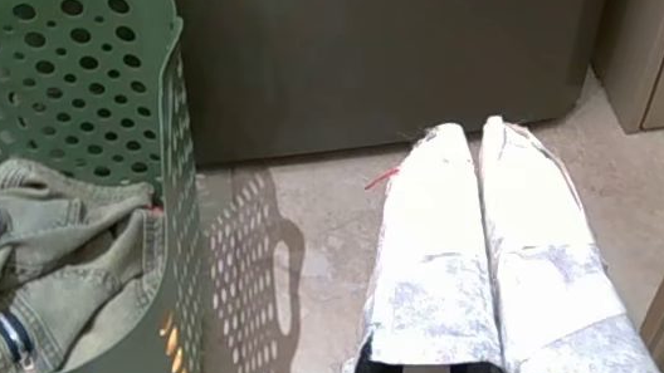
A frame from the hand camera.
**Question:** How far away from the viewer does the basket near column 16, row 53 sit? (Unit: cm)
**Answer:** 73.9 cm

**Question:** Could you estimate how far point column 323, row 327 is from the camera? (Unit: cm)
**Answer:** 80.9 cm

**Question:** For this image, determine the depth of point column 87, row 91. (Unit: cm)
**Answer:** 77.4 cm

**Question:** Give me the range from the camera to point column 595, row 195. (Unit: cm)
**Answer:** 88.9 cm

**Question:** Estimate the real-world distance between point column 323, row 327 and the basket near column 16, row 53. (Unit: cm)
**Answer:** 37.8 cm

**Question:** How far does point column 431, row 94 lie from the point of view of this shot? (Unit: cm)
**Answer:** 87.7 cm

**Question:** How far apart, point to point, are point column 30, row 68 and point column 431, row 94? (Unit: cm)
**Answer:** 39.8 cm

